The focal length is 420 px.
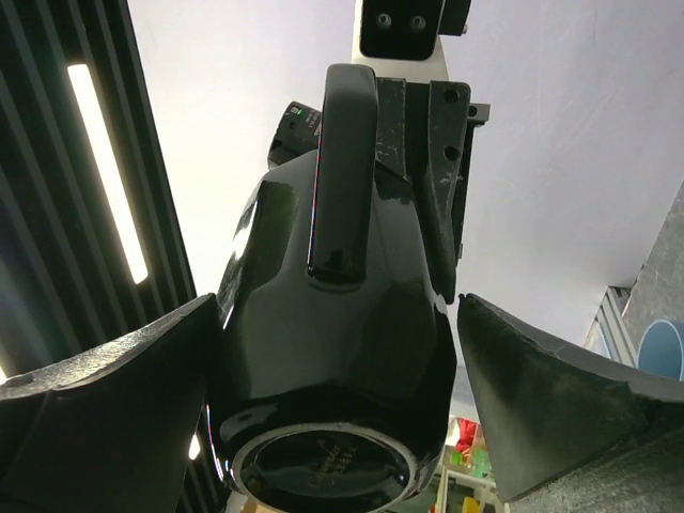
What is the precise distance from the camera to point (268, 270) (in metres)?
0.113

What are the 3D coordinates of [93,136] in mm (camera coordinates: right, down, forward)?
(-1242, -608, 2066)

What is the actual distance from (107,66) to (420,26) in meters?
2.373

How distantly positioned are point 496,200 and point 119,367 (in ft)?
2.458

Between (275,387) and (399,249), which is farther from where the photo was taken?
(399,249)

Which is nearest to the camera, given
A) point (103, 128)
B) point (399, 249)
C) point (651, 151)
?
point (399, 249)

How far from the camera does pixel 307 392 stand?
0.089 meters

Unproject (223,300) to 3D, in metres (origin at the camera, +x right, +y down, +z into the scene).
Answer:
(-0.036, 0.013, 0.126)

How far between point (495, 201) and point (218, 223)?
23.53 inches

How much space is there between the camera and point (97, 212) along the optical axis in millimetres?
2177

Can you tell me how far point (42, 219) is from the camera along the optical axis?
1.886 meters

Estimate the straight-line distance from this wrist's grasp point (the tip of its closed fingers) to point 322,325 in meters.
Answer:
0.052

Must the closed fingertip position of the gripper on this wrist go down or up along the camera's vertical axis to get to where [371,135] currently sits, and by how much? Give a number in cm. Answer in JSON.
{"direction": "up", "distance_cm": 4.9}

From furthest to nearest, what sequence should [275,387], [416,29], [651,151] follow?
[651,151] → [416,29] → [275,387]

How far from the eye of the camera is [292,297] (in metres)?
0.104

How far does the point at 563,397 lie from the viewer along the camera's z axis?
0.078m

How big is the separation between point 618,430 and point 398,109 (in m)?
0.177

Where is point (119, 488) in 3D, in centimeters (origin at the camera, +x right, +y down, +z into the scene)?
(-4.4, 4.6, 8.1)

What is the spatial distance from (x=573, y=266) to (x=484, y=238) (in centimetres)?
16.9

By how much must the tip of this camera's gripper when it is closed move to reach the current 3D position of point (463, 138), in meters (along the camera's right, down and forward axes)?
(0.061, -0.075, 0.054)

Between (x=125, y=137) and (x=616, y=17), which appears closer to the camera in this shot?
(x=616, y=17)

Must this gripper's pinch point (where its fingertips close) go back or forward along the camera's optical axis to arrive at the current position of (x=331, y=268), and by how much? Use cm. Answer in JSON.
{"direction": "back", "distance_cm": 4.8}

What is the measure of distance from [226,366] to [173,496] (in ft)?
0.128

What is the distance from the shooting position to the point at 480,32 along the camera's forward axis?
619 millimetres

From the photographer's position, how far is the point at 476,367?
5.00 inches

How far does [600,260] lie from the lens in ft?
2.454

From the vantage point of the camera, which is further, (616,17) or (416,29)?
(616,17)
